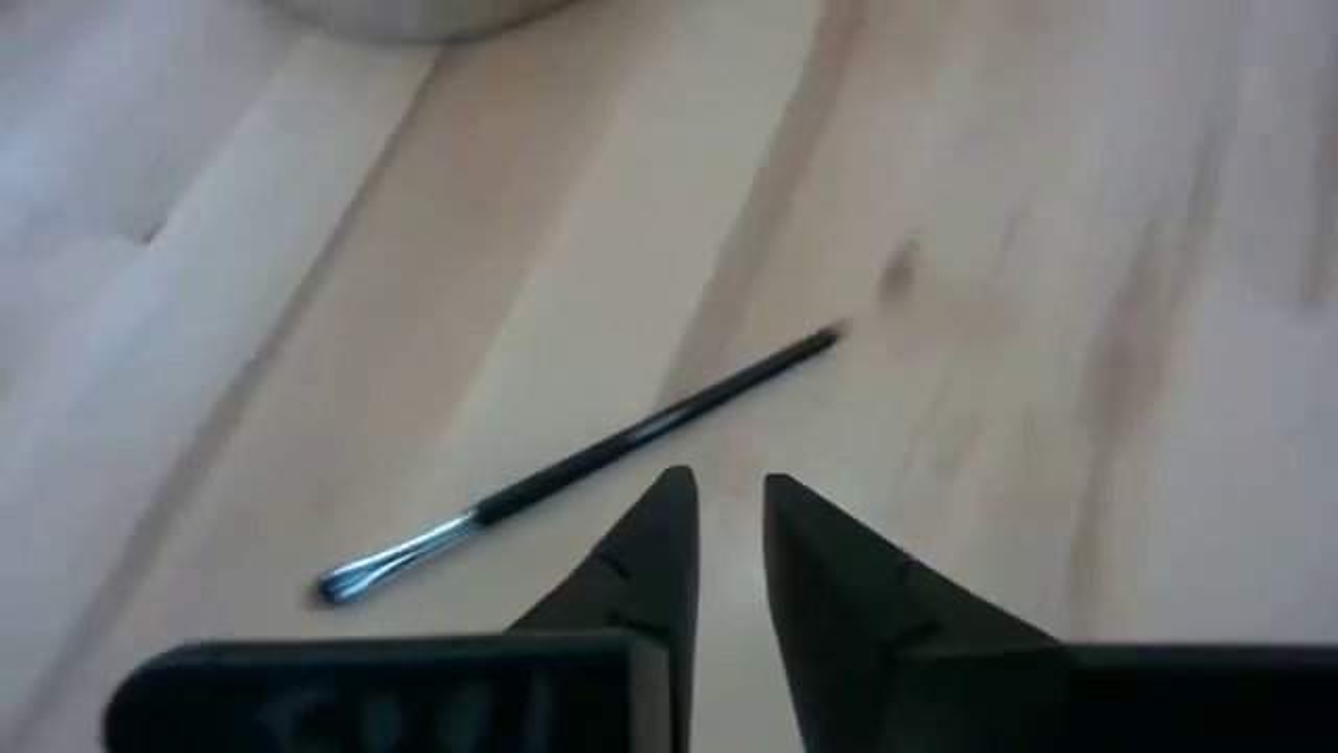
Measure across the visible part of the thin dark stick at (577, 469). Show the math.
Real size ≈ 13.2 cm
Edge pixels: (318, 597), (834, 344)
Size in the image = √((834 − 318)² + (597 − 344)²) = 575 px
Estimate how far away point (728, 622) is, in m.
0.15
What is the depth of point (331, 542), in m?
0.14
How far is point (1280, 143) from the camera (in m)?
0.22
